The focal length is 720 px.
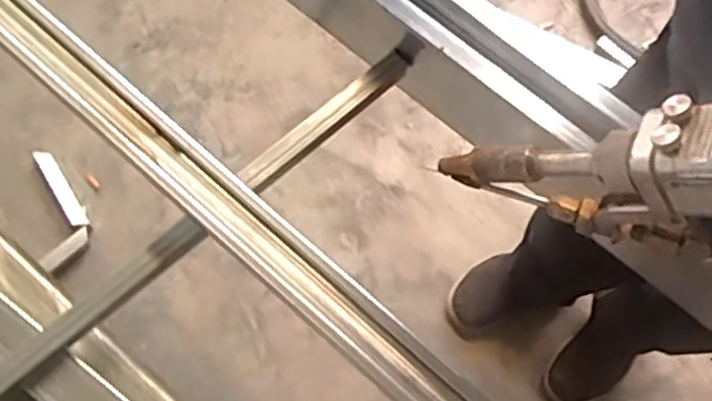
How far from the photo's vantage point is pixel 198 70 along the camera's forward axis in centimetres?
143.1

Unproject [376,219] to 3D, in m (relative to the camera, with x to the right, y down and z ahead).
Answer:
(0.039, 0.036, 1.370)

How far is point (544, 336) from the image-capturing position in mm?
1280

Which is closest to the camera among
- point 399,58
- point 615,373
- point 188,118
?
point 399,58

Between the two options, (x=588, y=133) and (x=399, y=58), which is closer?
(x=588, y=133)

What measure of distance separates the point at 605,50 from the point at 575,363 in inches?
25.10

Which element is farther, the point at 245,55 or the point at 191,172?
the point at 245,55

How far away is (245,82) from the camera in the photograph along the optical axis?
1429mm

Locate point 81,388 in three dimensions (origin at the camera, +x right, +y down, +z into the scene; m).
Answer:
(-0.210, 0.143, 0.549)

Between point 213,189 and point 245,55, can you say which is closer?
point 213,189

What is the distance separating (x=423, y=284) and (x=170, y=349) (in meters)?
0.462

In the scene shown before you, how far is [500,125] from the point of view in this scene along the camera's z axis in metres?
0.672

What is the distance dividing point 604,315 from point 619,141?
1.059 m

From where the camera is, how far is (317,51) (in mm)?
1438

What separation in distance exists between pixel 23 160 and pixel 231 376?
0.571 meters

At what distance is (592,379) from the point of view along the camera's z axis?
126.5cm

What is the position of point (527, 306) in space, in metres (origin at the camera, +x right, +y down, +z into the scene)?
(0.307, 0.190, 1.285)

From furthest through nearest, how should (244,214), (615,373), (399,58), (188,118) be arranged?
(188,118) → (615,373) → (399,58) → (244,214)

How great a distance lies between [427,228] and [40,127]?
0.763 metres

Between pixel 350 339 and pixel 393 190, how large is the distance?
925 mm

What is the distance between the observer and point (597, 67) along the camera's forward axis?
4.770 feet

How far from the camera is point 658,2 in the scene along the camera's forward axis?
5.008 feet

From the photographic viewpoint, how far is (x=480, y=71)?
1.804ft
